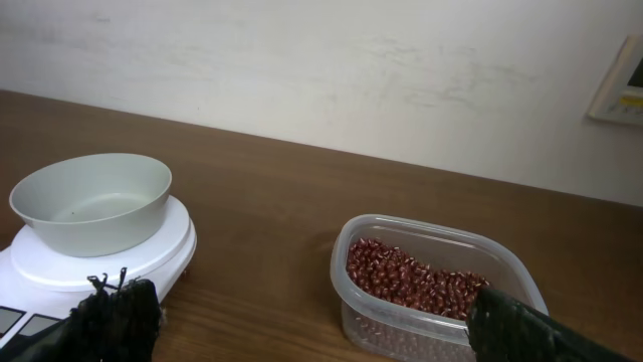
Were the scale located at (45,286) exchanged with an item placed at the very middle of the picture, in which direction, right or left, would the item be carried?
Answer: left
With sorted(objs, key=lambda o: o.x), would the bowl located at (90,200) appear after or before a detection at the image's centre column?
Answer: before
